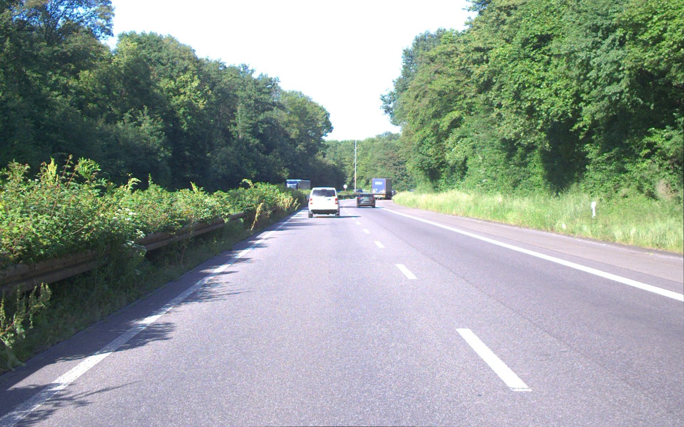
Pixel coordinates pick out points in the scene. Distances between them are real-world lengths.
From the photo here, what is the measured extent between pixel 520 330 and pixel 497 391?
4.13 metres

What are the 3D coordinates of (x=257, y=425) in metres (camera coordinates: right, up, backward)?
(-0.53, -1.37, -7.77)

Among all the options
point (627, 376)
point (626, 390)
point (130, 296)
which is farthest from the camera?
point (130, 296)

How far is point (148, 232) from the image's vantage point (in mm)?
17355

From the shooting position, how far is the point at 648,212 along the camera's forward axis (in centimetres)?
3819

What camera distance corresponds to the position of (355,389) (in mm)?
9345

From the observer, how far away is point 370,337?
1251 centimetres

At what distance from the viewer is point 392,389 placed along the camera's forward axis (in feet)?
30.4

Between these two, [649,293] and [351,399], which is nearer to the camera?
[351,399]

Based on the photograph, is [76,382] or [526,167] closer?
[76,382]

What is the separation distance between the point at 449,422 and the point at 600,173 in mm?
47125

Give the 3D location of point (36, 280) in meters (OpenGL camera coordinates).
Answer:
(-3.10, -0.73, -12.49)

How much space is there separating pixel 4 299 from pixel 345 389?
12.4ft

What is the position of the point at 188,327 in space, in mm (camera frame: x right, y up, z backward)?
(-1654, -1282, -13322)

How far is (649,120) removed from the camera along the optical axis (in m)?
44.4

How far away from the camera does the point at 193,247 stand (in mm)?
24294

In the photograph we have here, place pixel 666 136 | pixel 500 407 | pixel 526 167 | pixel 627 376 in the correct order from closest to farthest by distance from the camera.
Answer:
1. pixel 500 407
2. pixel 627 376
3. pixel 666 136
4. pixel 526 167

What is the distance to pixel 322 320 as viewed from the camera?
551 inches

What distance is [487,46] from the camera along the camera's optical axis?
6961 centimetres

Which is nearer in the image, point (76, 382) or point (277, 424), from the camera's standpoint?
point (277, 424)

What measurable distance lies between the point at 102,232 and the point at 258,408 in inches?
286

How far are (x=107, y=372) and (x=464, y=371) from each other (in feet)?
9.68

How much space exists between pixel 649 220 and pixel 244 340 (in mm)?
26691
